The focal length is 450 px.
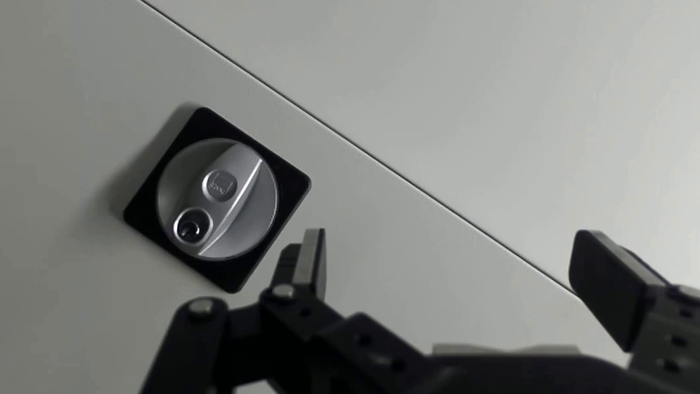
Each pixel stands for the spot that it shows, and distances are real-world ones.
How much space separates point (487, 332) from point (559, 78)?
186 mm

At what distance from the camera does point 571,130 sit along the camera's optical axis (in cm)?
31.8

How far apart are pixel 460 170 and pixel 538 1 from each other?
0.455 ft

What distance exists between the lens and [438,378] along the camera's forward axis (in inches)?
3.05

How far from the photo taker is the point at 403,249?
0.300m

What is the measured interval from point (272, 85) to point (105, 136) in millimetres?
115

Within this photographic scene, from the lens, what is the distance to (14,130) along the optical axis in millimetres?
296

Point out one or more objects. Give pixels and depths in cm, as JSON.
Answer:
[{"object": "cabinet door", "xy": [42, 118], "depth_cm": 29.7}, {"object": "raised ridge", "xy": [214, 209], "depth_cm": 27.8}]

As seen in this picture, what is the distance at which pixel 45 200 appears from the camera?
29.1cm

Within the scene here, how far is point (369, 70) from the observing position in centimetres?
32.1

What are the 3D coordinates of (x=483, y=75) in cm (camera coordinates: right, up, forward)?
(9.5, 8.7, 32.0)

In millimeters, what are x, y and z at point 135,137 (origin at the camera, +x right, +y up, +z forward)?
(-141, 39, 298)

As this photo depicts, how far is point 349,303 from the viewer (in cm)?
29.4

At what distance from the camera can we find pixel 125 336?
11.24 inches

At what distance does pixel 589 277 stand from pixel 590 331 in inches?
7.48
